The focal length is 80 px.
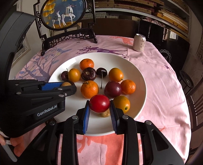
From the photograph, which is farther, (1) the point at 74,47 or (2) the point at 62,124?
(1) the point at 74,47

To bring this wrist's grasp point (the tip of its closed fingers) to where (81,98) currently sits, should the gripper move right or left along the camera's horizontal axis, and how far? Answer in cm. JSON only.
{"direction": "left", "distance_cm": 4.6}

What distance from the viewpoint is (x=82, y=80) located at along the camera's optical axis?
0.219m

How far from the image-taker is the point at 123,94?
186 millimetres

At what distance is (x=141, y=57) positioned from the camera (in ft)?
0.958

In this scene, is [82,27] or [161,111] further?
[82,27]

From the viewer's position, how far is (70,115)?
0.150 meters

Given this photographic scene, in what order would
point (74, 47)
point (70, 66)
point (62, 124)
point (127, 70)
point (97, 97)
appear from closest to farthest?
point (62, 124), point (97, 97), point (127, 70), point (70, 66), point (74, 47)

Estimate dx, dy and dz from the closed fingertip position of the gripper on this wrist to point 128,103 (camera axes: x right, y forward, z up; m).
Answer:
(0.050, 0.005, -0.002)

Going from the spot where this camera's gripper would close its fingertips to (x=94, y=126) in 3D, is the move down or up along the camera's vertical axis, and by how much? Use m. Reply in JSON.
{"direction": "down", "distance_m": 0.047}

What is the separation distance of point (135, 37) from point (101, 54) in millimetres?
229

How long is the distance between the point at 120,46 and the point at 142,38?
5.10 inches

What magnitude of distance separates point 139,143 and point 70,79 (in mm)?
225

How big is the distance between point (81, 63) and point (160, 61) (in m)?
0.350

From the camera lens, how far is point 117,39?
0.488 metres

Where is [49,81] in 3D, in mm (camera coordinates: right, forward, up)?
(-140, 182, 5)

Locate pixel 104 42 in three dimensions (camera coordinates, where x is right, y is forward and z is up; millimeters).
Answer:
(28, 440, 254)

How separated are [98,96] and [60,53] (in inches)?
14.48

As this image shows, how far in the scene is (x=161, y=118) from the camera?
0.434 ft

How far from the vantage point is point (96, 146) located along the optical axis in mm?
115

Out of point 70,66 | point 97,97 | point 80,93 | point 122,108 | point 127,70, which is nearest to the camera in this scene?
point 97,97

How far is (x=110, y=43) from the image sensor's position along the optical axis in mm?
420

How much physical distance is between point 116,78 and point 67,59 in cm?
22.9

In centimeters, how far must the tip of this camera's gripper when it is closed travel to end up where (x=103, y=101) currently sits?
2.5

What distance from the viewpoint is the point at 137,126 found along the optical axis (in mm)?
67

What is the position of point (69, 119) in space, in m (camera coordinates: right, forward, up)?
(-0.033, 0.071, -0.038)

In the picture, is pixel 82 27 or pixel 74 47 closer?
pixel 74 47
